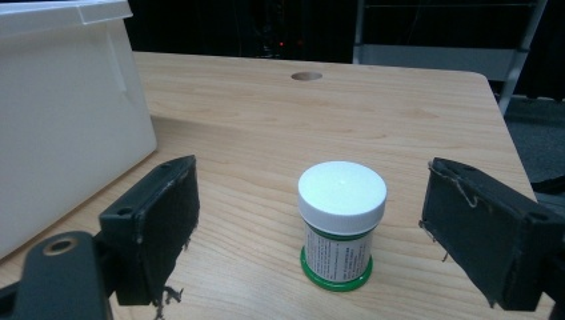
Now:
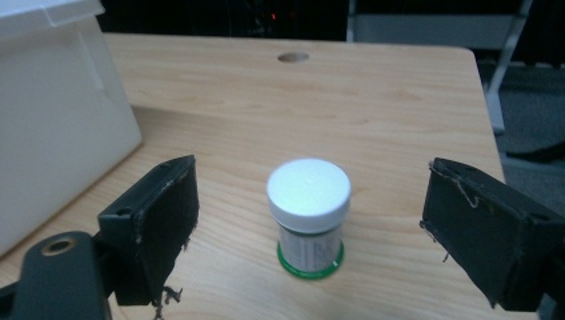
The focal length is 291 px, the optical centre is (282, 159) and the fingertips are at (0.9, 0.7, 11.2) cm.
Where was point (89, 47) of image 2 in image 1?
[116, 48]
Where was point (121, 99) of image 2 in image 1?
[141, 103]
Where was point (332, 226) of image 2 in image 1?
[369, 228]
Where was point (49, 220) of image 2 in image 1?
[59, 222]
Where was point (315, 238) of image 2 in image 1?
[348, 243]
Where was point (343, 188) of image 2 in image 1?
[379, 189]
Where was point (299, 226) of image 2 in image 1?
[333, 227]
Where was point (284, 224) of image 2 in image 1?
[316, 226]
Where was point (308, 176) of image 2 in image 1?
[342, 176]
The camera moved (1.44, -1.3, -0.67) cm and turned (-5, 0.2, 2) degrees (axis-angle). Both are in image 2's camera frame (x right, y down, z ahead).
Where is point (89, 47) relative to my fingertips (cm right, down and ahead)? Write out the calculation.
Same point in image 1: (116, 48)
Lens distortion: small
Without the rotation = (116, 48) rotated by (5, -0.2, -2) degrees = (104, 24)
Shift in y = 24 - 47 = -23 px
Pixels from centre = 24 - 159 = -135 px
Depth = (focal length × move down - pixels from centre × move ahead) / shift = (291 × (-1.3) - (-135) × (-0.67)) / (-23) = (-378.3 - 90.45) / (-23) = -468.75 / (-23) = 20.4 cm
Right of the camera ≈ -13.7 cm
Down from the camera ≈ -7.9 cm
Offset = (right, down, depth) - fingertips = (-13.7, -7.9, 20.4) - (0.9, 0.7, 11.2) = (-14.6, -8.6, 9.2) cm
If I closed now, would that point be between the fingertips? no
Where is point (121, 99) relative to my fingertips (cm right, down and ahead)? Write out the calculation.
Same point in image 1: (141, 103)
Lens distortion: small
Without the rotation = (141, 103) rotated by (5, -0.2, -2) degrees = (135, 81)
Shift in y = 81 - 99 = -18 px
Pixels from centre = 81 - 159 = -78 px
Depth = (focal length × move down - pixels from centre × move ahead) / shift = (291 × (-1.3) - (-78) × (-0.67)) / (-18) = (-378.3 - 52.26) / (-18) = -430.56 / (-18) = 23.9 cm
Right of the camera = (x - centre x) × depth / focal length = (121 - 282) × 23.9 / 291 = -13.2 cm
Down from the camera = (y - centre y) × depth / focal length = (99 - 159) × 23.9 / 291 = -4.9 cm
Offset = (right, down, depth) - fingertips = (-13.2, -4.9, 23.9) - (0.9, 0.7, 11.2) = (-14.1, -5.6, 12.7) cm
If I closed now, would that point be between the fingertips? no
